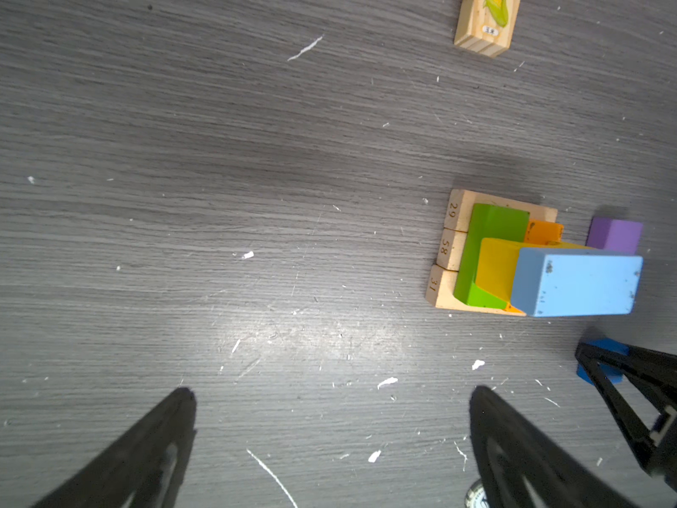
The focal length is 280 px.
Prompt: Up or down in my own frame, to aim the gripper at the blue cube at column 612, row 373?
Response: In the end effector's frame, the vertical direction toward the blue cube at column 612, row 373 is down.

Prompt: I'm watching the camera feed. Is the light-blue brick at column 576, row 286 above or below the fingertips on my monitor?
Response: The light-blue brick at column 576, row 286 appears above the fingertips in the photo.

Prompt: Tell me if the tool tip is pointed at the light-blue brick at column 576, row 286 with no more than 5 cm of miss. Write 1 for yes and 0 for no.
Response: 0

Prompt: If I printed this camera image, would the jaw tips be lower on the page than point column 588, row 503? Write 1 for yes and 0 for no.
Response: 0.

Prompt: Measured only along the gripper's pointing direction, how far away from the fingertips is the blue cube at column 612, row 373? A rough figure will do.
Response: I'd say 10 cm.

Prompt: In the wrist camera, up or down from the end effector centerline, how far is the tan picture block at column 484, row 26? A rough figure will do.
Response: 12 cm up relative to the gripper axis.

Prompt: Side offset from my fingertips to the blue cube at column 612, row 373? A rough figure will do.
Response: Estimate: 23 cm right.

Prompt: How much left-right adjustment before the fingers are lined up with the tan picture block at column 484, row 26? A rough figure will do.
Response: For the tan picture block at column 484, row 26: 9 cm right.

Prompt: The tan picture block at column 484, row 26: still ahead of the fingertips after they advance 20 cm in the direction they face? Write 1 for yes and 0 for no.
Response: 0

